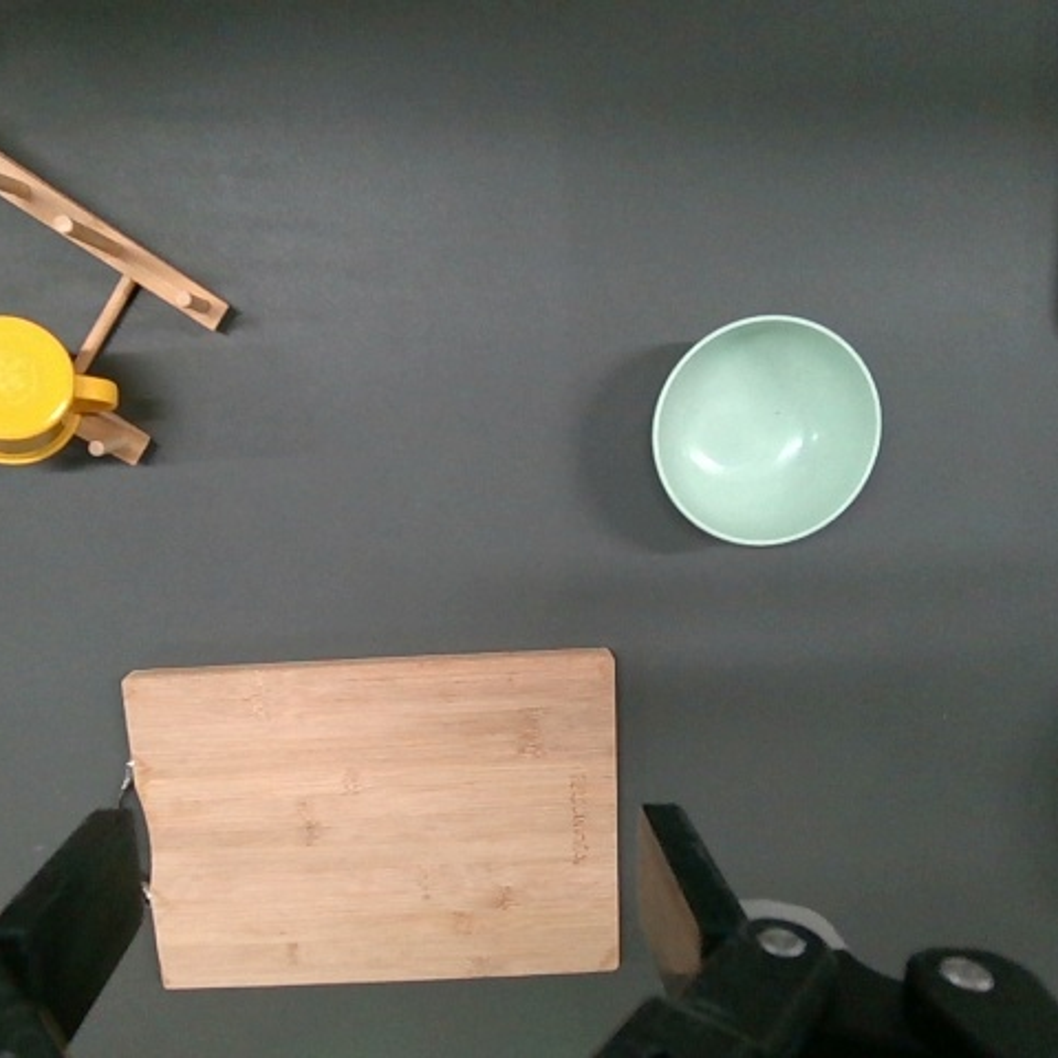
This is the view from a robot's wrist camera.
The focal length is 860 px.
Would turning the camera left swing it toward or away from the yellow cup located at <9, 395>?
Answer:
toward
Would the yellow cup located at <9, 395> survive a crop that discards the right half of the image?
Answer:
yes
